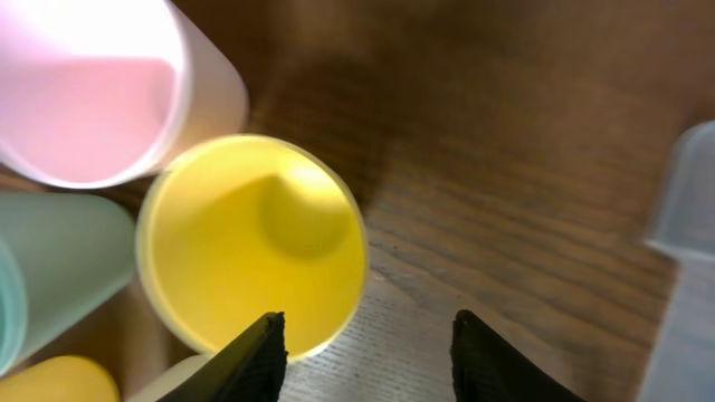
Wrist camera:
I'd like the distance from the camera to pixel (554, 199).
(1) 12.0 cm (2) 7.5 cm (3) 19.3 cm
(3)
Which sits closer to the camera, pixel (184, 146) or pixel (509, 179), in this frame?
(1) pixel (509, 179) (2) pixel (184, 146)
(2)
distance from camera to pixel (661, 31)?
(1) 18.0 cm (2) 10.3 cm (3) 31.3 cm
(1)
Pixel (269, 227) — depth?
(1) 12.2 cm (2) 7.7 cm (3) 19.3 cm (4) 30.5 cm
(3)
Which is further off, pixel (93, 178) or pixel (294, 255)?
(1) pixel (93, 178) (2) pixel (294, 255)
(2)
